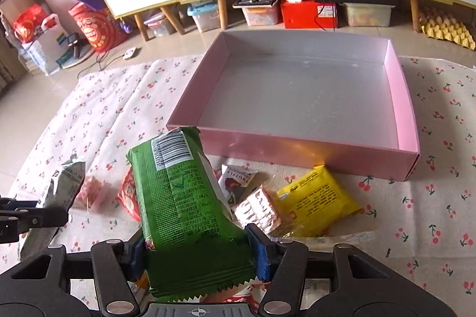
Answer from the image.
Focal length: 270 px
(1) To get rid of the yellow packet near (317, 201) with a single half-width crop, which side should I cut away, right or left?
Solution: Right.
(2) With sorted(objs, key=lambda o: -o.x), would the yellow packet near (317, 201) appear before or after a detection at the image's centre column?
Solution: Before.
